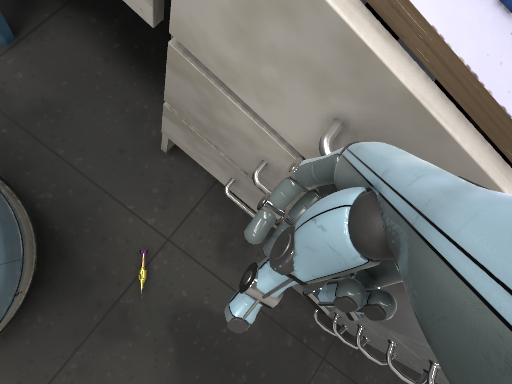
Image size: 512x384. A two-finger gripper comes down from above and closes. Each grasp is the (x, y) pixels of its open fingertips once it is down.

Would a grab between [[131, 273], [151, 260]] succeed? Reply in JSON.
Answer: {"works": true}

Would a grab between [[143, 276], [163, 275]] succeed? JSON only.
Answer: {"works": false, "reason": "finger_hits_object"}

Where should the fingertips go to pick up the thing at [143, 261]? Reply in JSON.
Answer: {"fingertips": [[133, 273], [150, 273]]}

